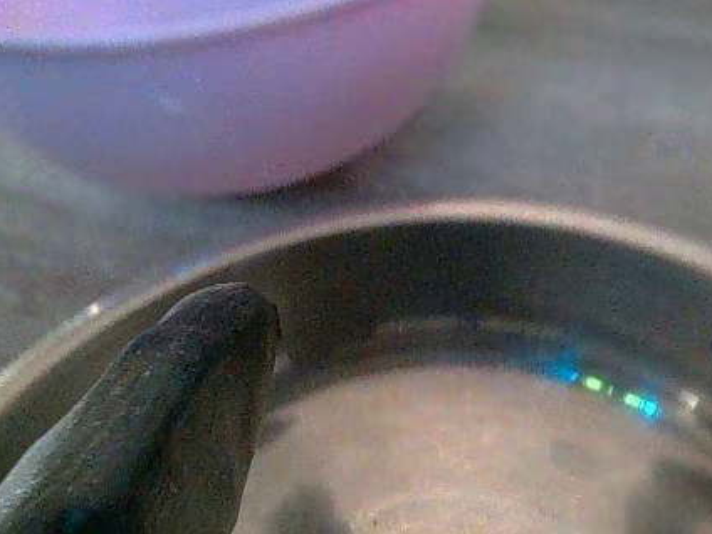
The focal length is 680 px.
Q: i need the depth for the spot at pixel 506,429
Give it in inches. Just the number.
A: 4.7
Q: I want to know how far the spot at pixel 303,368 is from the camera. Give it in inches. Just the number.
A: 5.1
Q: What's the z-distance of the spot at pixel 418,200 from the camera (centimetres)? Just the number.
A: 15.0
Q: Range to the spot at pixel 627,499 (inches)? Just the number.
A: 4.3
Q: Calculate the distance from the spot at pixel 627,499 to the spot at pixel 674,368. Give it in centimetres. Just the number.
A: 2.5
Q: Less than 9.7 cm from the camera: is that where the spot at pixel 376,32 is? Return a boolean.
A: False
